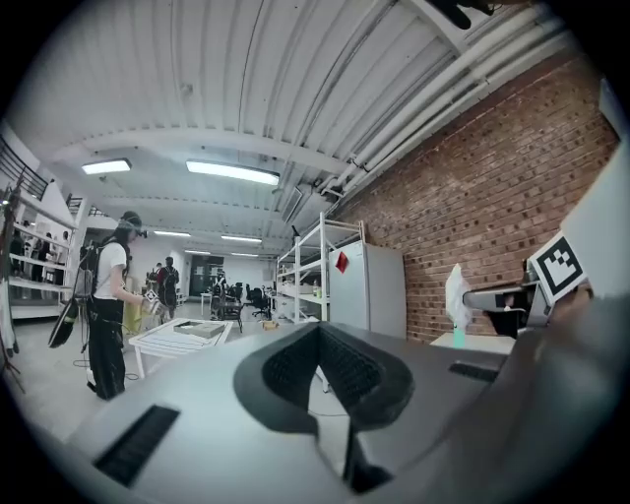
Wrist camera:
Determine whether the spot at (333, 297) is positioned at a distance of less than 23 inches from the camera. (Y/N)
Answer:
N.
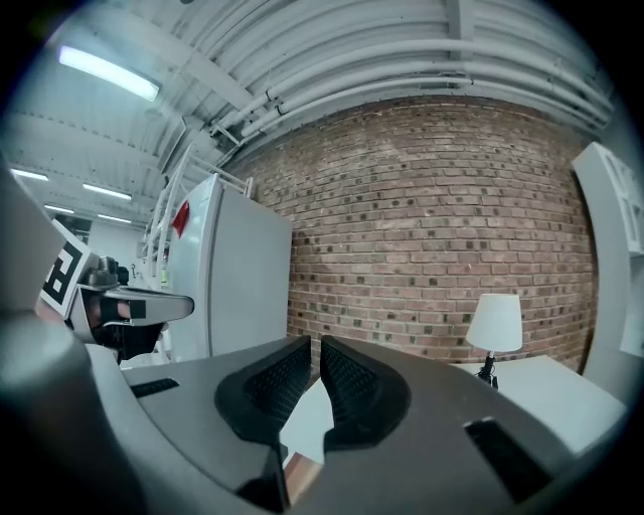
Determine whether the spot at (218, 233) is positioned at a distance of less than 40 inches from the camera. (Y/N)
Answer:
Y.
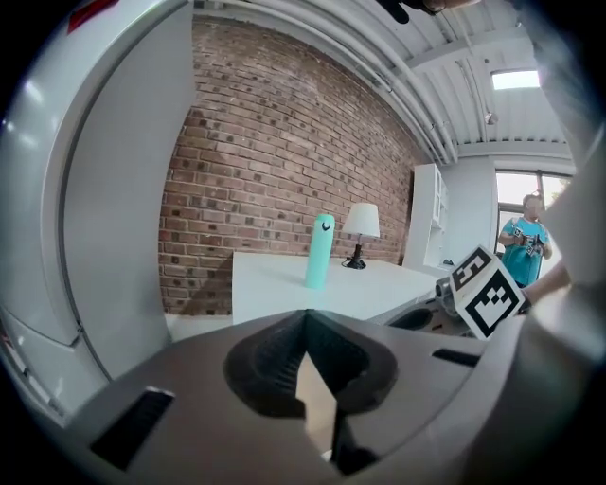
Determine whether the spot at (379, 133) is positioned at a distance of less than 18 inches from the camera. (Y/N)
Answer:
N.
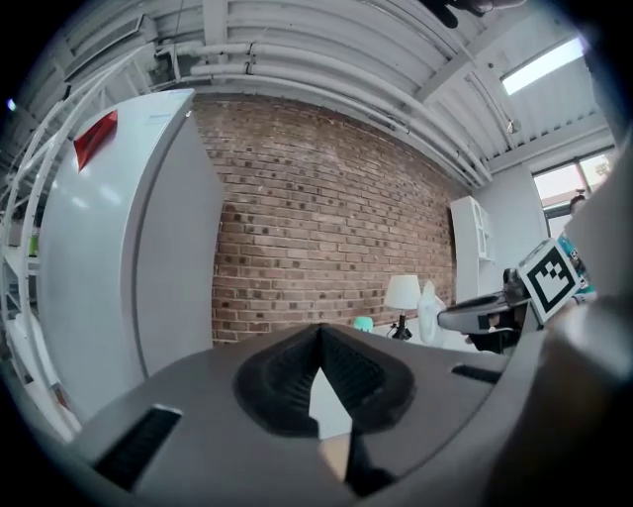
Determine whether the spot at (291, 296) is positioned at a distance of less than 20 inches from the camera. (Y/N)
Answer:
N.
